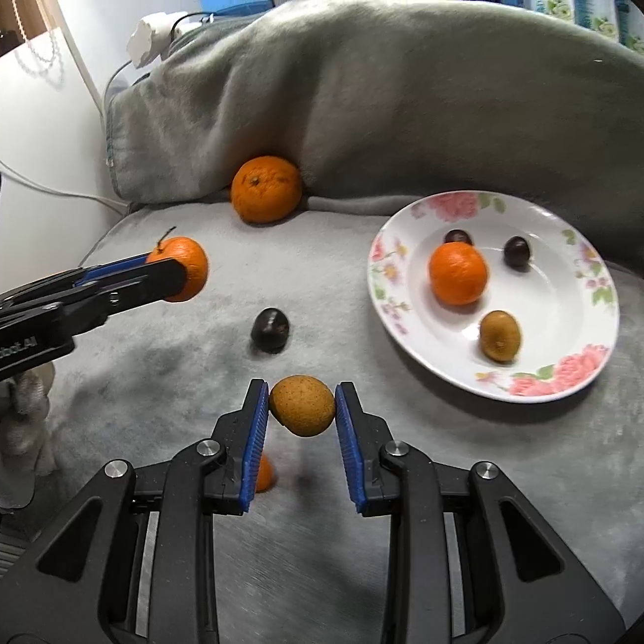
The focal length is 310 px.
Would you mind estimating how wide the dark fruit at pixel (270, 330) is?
Approximately 0.025 m.
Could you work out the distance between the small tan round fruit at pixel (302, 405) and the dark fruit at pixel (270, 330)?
Approximately 0.088 m.
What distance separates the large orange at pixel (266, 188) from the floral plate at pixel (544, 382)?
Approximately 0.266 m.
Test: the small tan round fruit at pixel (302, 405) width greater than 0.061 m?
No.
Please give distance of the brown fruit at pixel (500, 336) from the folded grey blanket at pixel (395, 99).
Approximately 0.177 m.
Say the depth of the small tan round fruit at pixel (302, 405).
Approximately 0.111 m.
